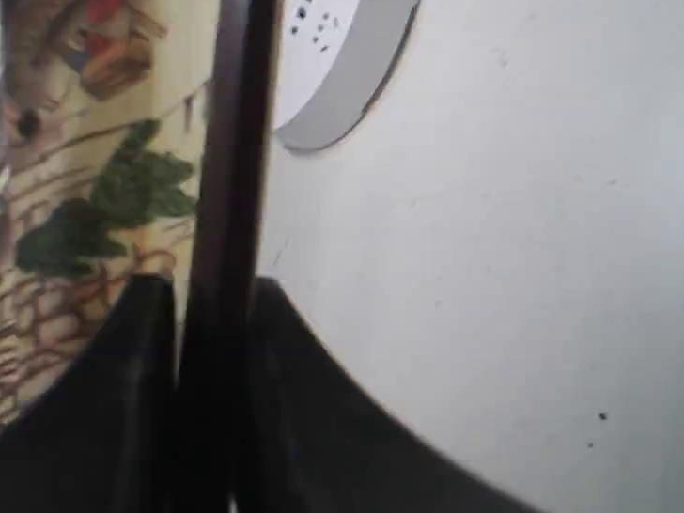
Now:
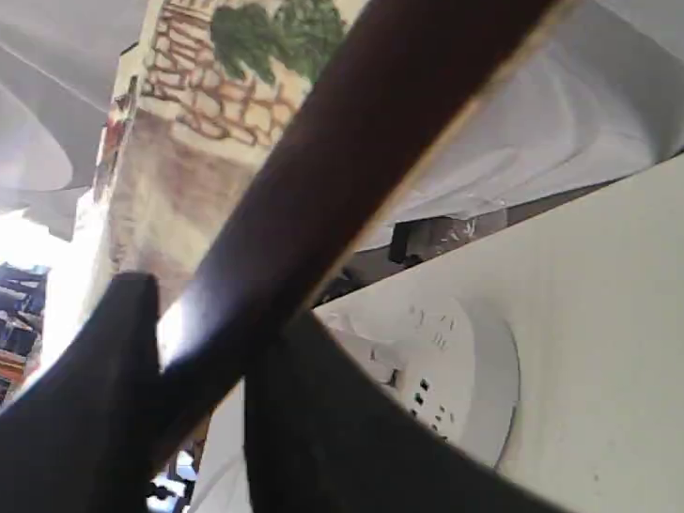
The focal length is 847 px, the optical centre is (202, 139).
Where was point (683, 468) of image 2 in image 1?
[624, 26]
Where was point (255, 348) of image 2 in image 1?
on the gripper
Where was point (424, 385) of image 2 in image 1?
out of view
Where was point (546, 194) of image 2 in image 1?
out of view
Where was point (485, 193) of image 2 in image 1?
out of view
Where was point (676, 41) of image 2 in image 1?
out of view
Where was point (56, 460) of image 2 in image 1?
on the gripper
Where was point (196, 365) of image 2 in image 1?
on the gripper
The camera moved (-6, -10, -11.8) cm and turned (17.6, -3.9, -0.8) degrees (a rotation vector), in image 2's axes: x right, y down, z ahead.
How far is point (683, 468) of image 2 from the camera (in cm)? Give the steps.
Match in image 1: (624, 26)
Lens distortion: small
Corrected for the turn = (624, 26) rotated by (-17.6, 3.9, 0.8) degrees = (702, 296)
Shift in y = 296 − 468 = -172 px
Pixels from centre = 296 − 139 = 157 px
Depth = (focal length × move down − pixels from centre × move ahead) / shift = (847 × (-10) − 157 × (-11.8)) / (-172) = (-8470 − (-1852.6)) / (-172) = -6617.4 / (-172) = 38.5 cm
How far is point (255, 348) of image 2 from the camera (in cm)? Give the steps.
Match in image 1: it moves with the camera, so can't triangulate
Estimated depth ≈ 9.8 cm
